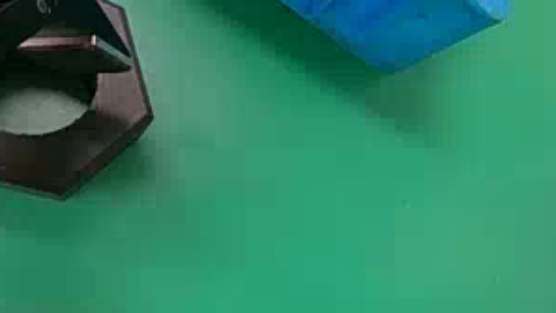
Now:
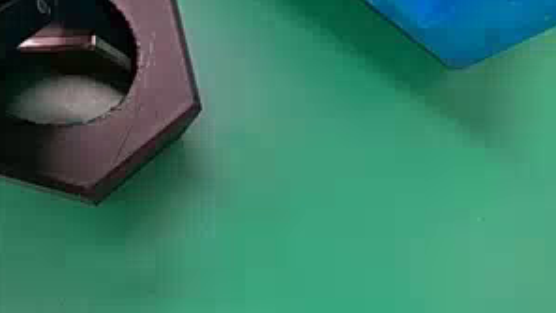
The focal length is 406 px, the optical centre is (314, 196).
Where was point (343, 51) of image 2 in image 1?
[283, 61]
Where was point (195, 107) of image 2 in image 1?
[148, 116]
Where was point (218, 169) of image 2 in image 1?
[171, 168]
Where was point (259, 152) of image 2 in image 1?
[208, 152]
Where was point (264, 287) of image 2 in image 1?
[216, 270]
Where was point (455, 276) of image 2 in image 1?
[388, 256]
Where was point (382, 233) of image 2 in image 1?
[321, 220]
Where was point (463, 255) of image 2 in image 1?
[394, 238]
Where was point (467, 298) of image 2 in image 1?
[398, 275]
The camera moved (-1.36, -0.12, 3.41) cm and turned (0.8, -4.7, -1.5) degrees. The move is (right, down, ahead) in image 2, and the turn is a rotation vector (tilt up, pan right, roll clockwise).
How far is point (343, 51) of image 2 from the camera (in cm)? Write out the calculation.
Match in image 1: (283, 61)
Lens distortion: small
Corrected for the turn = (283, 61) rotated by (-0.8, 4.7, 1.5) degrees = (320, 67)
Parallax in x = 320 - 343 = -23 px
Pixels from centre = 320 - 314 = 6 px
Depth = (focal length × move right - pixels from centre × move ahead) / parallax = (406 × (-1.36) - 6 × 3.41) / (-23) = (-552.16 - 20.46) / (-23) = -572.62 / (-23) = 24.9 cm
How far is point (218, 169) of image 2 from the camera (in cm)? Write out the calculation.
Match in image 1: (171, 168)
Lens distortion: small
Corrected for the turn = (171, 168) rotated by (-0.8, 4.7, 1.5) degrees = (208, 171)
Parallax in x = 208 - 218 = -10 px
Pixels from centre = 208 - 314 = -106 px
Depth = (focal length × move right - pixels from centre × move ahead) / parallax = (406 × (-1.36) - (-106) × 3.41) / (-10) = (-552.16 - (-361.46)) / (-10) = -190.7 / (-10) = 19.1 cm
